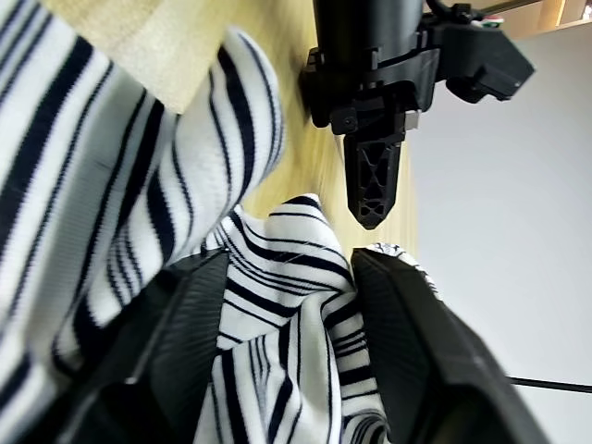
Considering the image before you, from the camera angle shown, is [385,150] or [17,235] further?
[385,150]

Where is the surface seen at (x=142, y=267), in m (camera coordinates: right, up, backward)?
(-0.036, -0.007, -0.066)

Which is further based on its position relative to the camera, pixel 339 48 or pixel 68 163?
pixel 339 48

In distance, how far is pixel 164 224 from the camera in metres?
0.068

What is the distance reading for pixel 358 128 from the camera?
0.180 metres

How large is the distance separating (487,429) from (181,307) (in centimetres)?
6.2

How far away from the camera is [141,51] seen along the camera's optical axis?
8.1cm

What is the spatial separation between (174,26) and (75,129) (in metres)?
0.052

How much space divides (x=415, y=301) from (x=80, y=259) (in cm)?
7.6

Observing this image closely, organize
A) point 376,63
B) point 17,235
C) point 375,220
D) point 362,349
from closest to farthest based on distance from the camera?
point 17,235 < point 362,349 < point 376,63 < point 375,220

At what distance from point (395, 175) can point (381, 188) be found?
0.49 inches

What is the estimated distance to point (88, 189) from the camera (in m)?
0.067

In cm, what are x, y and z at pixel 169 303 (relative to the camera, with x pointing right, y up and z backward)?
(-2.8, -1.4, -6.2)

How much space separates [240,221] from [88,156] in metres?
0.048

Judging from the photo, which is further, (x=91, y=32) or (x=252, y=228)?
(x=252, y=228)

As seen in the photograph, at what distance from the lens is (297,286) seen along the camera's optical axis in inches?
4.05

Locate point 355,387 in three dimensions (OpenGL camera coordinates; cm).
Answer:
(2.1, -5.1, -9.7)

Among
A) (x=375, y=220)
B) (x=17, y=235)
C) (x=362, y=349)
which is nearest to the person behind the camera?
(x=17, y=235)

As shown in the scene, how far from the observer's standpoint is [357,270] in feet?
0.313

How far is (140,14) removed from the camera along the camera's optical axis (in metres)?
0.082

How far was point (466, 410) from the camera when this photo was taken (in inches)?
2.00

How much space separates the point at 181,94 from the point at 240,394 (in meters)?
0.095

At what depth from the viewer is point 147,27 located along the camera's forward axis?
0.273 ft
